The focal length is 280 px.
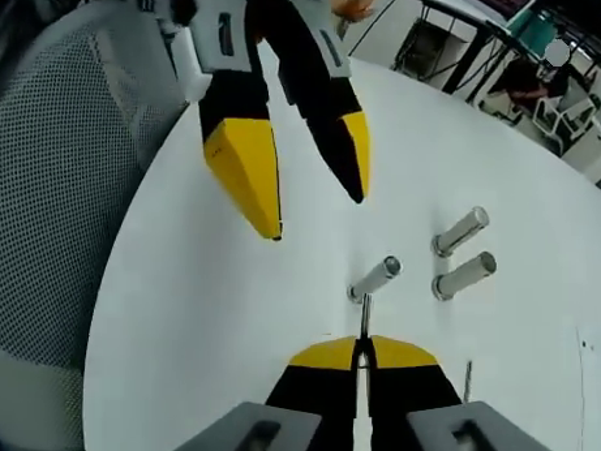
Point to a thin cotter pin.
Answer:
(366, 314)

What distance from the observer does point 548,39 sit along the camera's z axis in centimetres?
80.2

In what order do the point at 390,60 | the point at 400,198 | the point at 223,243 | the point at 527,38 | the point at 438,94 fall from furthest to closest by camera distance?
the point at 390,60 → the point at 527,38 → the point at 438,94 → the point at 400,198 → the point at 223,243

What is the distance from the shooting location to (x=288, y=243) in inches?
8.92

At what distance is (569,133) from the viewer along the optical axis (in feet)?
6.411

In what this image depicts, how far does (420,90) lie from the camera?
41.2 centimetres

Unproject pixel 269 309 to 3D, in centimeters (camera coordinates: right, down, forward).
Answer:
(-2.4, 6.2, 19.7)

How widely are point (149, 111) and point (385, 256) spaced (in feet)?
0.930

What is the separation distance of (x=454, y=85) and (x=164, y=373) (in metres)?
0.880

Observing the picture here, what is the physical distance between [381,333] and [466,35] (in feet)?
6.601

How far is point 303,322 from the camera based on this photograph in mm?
197

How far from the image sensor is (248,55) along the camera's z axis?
9.5 centimetres

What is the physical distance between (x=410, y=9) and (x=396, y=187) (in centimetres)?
173.4

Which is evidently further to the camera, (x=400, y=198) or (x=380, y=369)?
(x=400, y=198)

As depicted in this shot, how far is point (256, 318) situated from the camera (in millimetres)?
192

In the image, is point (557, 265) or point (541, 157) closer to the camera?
point (557, 265)

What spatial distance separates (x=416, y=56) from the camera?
1940 mm

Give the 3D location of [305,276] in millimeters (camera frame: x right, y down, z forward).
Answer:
(4, 40, 215)
